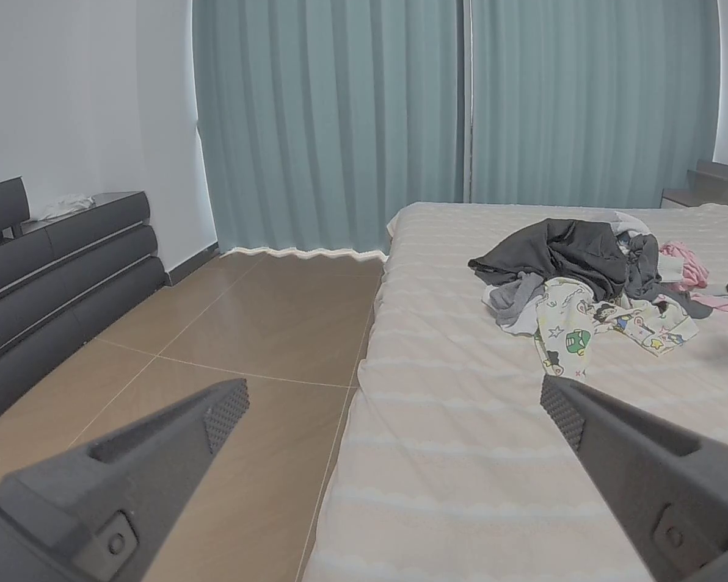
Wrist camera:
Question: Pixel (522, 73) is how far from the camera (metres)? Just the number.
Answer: 1.23

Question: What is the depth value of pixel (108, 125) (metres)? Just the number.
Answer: 1.28

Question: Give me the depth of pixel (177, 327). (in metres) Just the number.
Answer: 1.35

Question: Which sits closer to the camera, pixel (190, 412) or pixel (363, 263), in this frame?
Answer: pixel (190, 412)

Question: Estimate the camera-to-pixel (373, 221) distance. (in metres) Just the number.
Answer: 1.79

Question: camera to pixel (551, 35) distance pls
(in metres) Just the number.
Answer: 1.09

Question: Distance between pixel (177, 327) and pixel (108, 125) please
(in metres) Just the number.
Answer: 1.14

